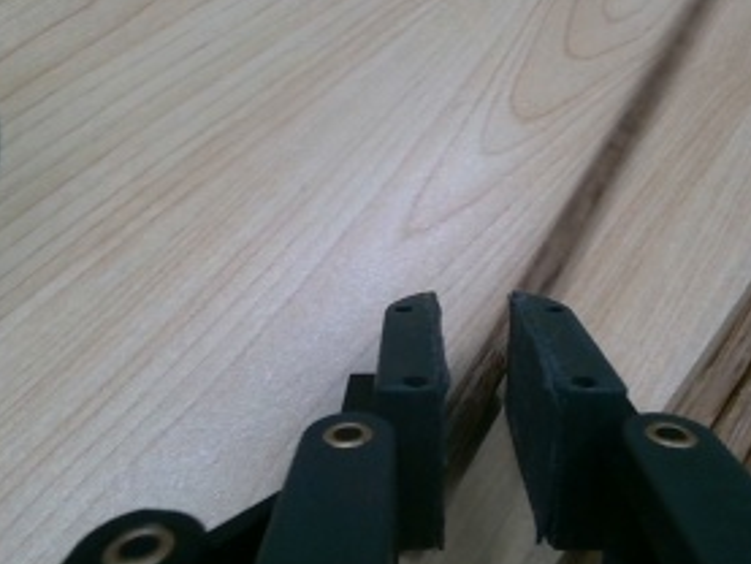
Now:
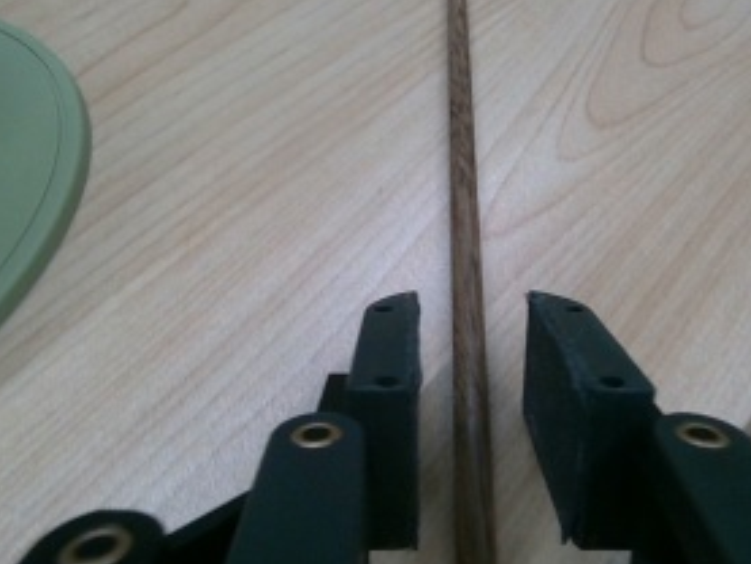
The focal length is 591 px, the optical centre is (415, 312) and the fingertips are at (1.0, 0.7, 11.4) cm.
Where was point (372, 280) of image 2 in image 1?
[295, 280]
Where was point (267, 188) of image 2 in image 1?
[187, 187]
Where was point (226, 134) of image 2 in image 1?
[144, 132]
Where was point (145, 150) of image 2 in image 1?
[57, 149]
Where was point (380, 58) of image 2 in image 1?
[305, 52]
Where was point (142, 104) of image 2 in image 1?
[54, 101]
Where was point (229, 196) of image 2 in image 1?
[147, 196]
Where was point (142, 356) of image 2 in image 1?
[55, 365]
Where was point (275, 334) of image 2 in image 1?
[195, 338]
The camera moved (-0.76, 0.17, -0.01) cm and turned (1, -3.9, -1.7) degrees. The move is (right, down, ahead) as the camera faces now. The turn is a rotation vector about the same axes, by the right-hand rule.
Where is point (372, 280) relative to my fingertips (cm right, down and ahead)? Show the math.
Same point in image 1: (295, 280)
Lens distortion: small
Without the rotation = (295, 280) rotated by (-1, 3.9, 1.7) degrees = (337, 288)
Shift in x = 337 − 372 = -35 px
Pixels from centre = 337 − 415 = -78 px
Depth = (focal length × move right − pixels from centre × move ahead) / shift = (591 × (-0.76) − (-78) × (-0.01)) / (-35) = (-449.16 − 0.78) / (-35) = -449.94 / (-35) = 12.9 cm
Right of the camera = (x − centre x) × depth / focal length = (372 − 415) × 12.9 / 591 = -0.9 cm
Down from the camera = (y − centre y) × depth / focal length = (280 − 312) × 12.9 / 591 = -0.7 cm
From the fingertips = (right, down, depth) − fingertips = (-0.9, -0.7, 12.9) − (1.0, 0.7, 11.4) = (-1.9, -1.4, 1.5) cm
Is that point where the fingertips would close? no
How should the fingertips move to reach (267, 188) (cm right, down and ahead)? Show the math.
Same point in image 1: (187, 187)
Lens distortion: small
Without the rotation = (187, 187) rotated by (-1, 3.9, 1.7) degrees = (236, 195)
Shift in x = 236 − 267 = -31 px
Pixels from centre = 236 − 415 = -179 px
Depth = (focal length × move right − pixels from centre × move ahead) / shift = (591 × (-0.76) − (-179) × (-0.01)) / (-31) = (-449.16 − 1.79) / (-31) = -450.95 / (-31) = 14.5 cm
Right of the camera = (x − centre x) × depth / focal length = (267 − 415) × 14.5 / 591 = -3.6 cm
Down from the camera = (y − centre y) × depth / focal length = (188 − 312) × 14.5 / 591 = -3.0 cm
From the fingertips = (right, down, depth) − fingertips = (-3.6, -3.0, 14.5) − (1.0, 0.7, 11.4) = (-4.6, -3.7, 3.1) cm
Is that point where the fingertips would close? no
